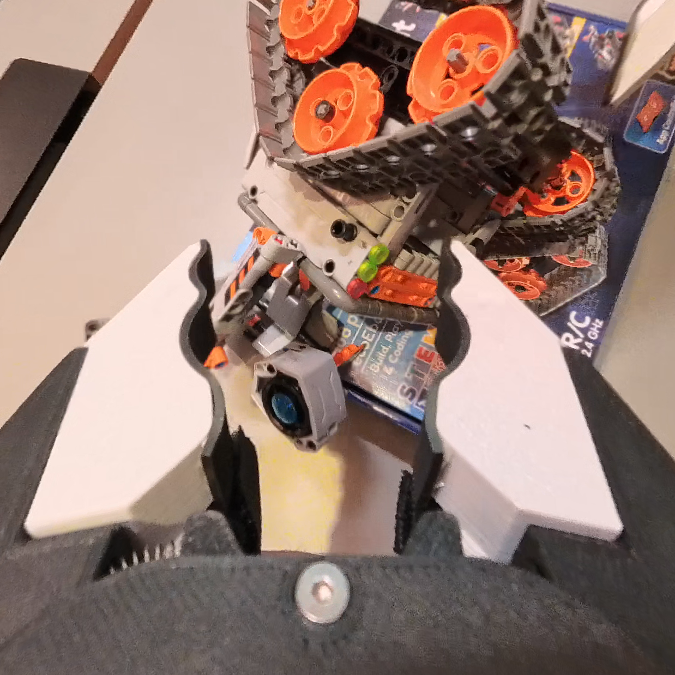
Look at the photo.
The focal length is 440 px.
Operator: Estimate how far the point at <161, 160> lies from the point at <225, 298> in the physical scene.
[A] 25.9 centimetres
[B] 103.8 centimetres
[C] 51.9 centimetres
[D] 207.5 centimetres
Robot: [A] 25.9 centimetres
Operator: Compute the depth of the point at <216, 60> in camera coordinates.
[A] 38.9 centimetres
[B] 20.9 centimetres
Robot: [A] 38.9 centimetres
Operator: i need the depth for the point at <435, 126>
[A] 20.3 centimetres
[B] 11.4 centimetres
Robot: [B] 11.4 centimetres
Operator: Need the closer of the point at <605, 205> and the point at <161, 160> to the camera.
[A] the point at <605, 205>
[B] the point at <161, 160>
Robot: [A] the point at <605, 205>
